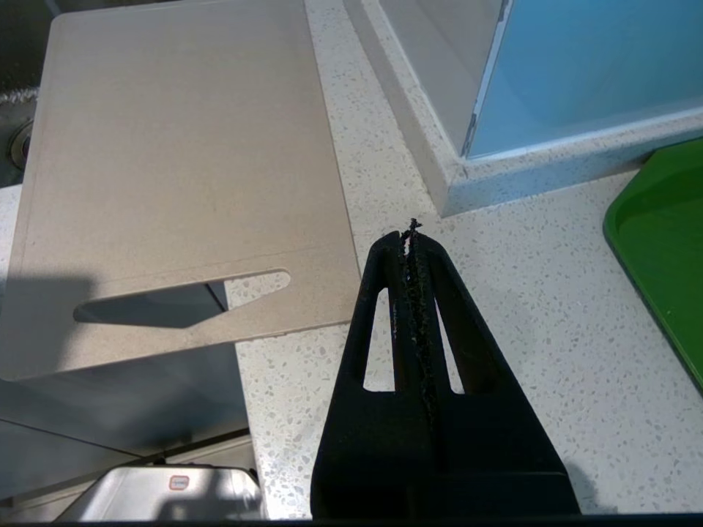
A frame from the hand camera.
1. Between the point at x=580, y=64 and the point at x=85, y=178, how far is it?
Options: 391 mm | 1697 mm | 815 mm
391 mm
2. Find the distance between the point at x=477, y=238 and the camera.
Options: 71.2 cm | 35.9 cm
35.9 cm
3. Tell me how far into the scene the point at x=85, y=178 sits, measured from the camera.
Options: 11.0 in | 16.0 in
16.0 in
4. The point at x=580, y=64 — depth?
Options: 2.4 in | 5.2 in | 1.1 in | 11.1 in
11.1 in
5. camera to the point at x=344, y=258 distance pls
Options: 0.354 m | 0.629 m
0.354 m
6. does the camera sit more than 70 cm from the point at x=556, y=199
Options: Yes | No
No
